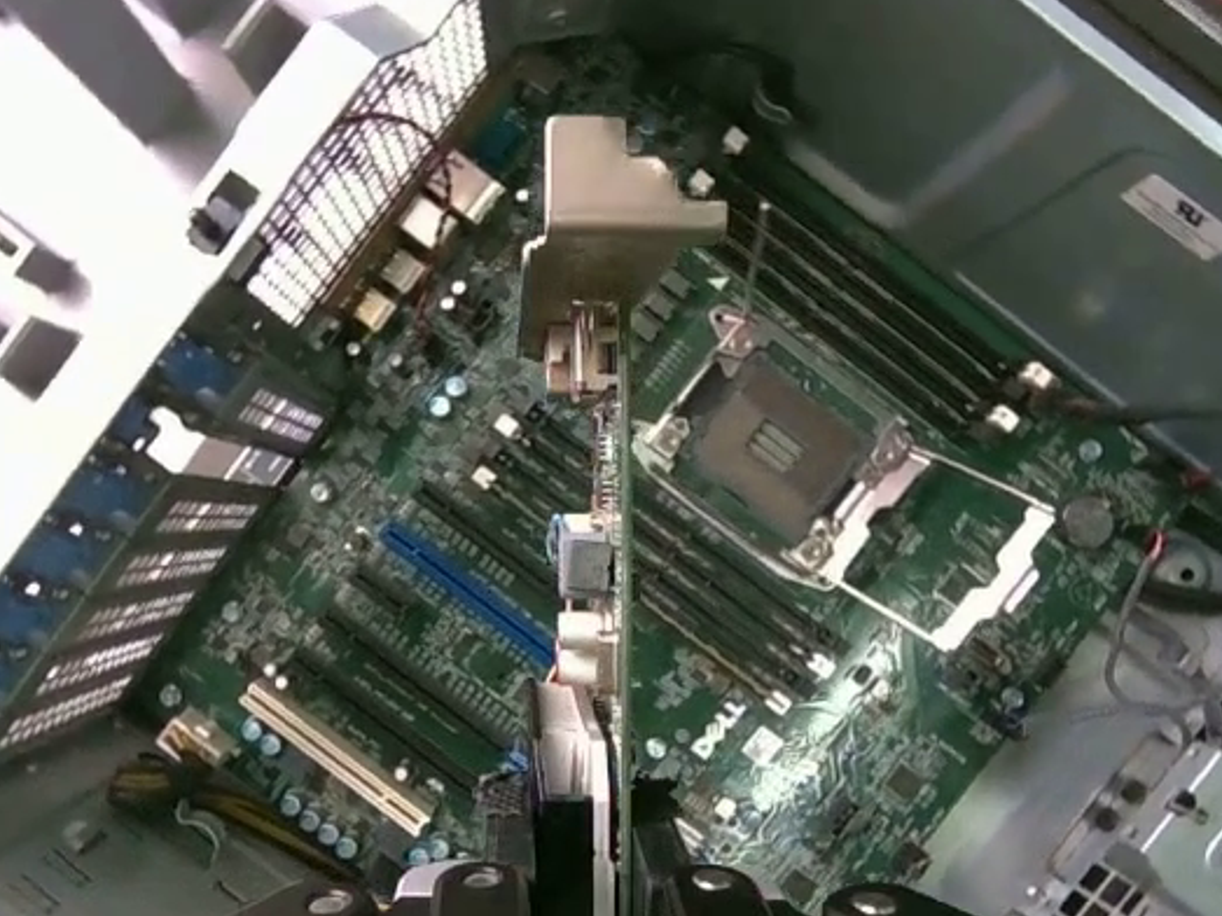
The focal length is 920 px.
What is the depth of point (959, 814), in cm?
37.5
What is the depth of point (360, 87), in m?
0.210
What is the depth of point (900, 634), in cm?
35.6
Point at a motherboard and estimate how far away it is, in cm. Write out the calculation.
Pixel: (872, 552)
Edges: (317, 322), (947, 810)
Size in pixels = √((947 − 317)² + (810 − 322)²) = 797 px
True size ≈ 30.4 cm
Depth = focal length × true size / size in pixels = 920 × 30.4 / 797 = 35.1 cm
